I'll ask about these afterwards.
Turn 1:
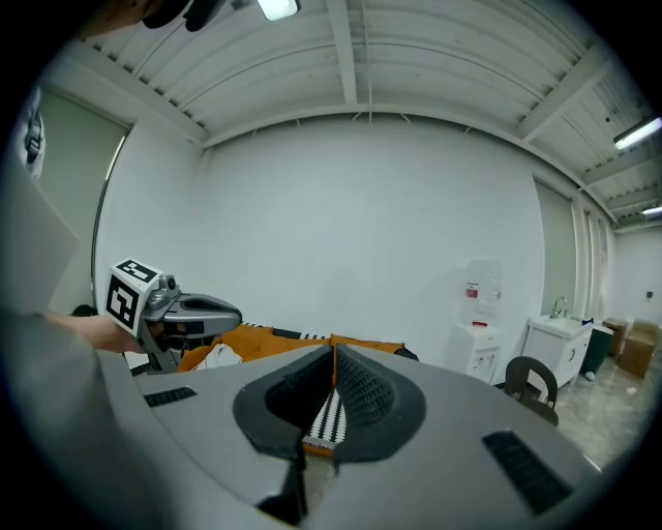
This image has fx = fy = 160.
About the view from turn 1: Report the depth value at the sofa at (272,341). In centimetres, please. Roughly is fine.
roughly 119 centimetres
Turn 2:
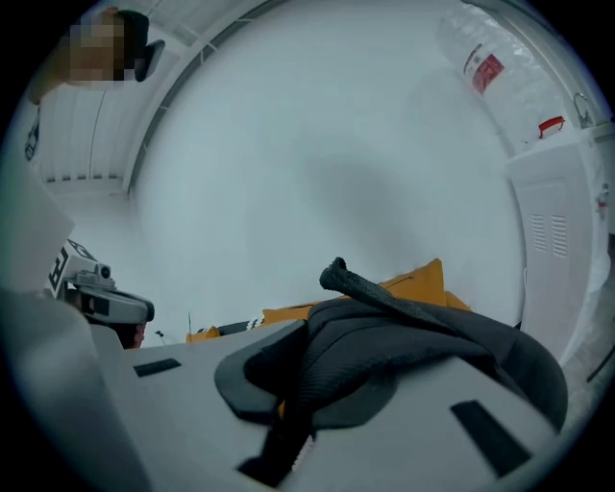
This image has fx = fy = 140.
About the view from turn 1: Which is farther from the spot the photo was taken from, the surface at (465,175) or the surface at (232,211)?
the surface at (232,211)
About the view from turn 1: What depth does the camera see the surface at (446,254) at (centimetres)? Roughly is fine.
roughly 118 centimetres
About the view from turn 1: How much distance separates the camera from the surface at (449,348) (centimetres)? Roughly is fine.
roughly 109 centimetres
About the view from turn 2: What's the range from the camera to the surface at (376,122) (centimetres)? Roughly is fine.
roughly 39 centimetres
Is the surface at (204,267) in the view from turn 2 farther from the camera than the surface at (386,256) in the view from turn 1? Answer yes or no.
no
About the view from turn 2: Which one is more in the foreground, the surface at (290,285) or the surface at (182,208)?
the surface at (290,285)
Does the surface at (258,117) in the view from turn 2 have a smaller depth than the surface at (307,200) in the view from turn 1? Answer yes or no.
yes
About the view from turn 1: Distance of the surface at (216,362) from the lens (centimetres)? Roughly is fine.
roughly 107 centimetres
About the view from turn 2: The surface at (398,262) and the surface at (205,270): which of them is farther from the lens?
the surface at (205,270)
